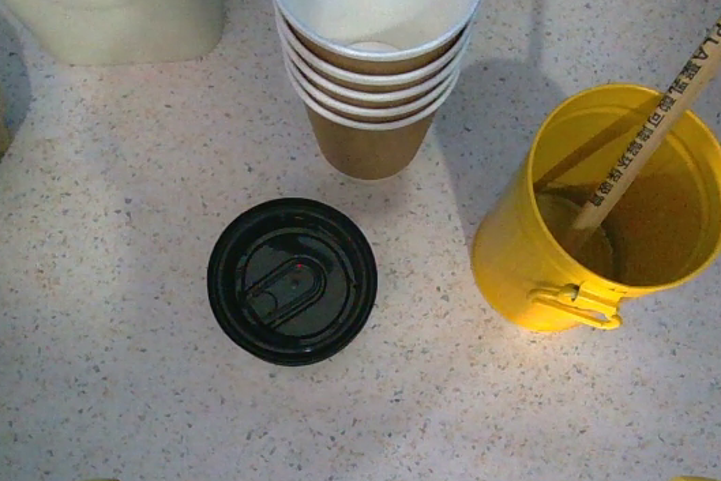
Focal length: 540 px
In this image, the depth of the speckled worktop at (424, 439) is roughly 31.1 cm.
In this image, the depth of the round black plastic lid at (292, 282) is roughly 30.0 cm.
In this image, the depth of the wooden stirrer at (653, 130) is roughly 23.9 cm.
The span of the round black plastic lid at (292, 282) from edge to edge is 8.9 cm.
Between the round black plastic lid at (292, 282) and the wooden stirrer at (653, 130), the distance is 19.5 cm.
